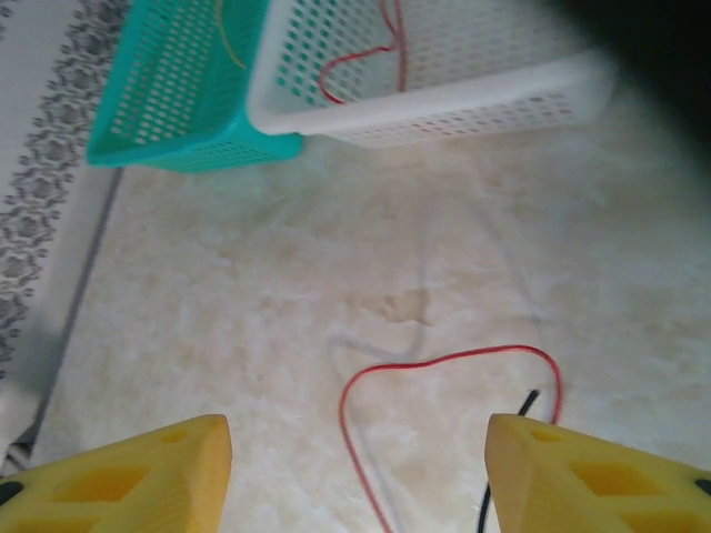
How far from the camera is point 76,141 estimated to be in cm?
66.3

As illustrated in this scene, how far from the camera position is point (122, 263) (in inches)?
22.73

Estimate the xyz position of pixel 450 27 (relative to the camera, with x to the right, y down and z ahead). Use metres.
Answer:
(0.079, -0.204, 0.363)

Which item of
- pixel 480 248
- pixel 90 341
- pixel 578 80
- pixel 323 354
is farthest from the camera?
pixel 90 341

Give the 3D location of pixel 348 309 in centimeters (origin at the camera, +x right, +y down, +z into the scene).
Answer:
(-0.6, 3.1, 35.5)

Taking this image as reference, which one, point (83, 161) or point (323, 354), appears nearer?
point (323, 354)

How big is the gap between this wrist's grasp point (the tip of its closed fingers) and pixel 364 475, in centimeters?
24.3

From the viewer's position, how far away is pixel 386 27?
1.311 ft

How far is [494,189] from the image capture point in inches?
12.26

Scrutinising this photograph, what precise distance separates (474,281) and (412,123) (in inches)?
4.57

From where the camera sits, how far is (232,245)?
458 mm

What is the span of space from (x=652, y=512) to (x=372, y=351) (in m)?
0.278

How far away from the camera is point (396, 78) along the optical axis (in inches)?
15.01

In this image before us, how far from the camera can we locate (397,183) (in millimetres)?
361

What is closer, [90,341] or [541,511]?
[541,511]

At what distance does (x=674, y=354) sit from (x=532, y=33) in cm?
23.9

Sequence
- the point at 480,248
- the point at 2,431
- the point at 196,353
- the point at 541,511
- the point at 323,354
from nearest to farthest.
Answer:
the point at 541,511 → the point at 480,248 → the point at 323,354 → the point at 196,353 → the point at 2,431

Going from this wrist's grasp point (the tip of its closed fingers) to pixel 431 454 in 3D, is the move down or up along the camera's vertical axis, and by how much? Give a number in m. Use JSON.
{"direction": "down", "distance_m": 0.086}

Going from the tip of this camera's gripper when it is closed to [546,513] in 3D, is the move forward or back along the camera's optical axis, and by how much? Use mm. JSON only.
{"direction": "back", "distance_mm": 25}

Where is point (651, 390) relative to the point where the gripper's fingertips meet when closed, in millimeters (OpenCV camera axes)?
(158, 29, 138)

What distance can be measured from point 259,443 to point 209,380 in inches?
3.59

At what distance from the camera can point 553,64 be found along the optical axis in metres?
0.198

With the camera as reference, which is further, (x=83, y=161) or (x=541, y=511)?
(x=83, y=161)

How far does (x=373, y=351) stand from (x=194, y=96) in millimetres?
420

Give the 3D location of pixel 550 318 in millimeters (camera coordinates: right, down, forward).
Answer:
(120, 29, 269)

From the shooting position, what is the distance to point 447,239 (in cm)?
32.2

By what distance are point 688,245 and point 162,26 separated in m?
0.576
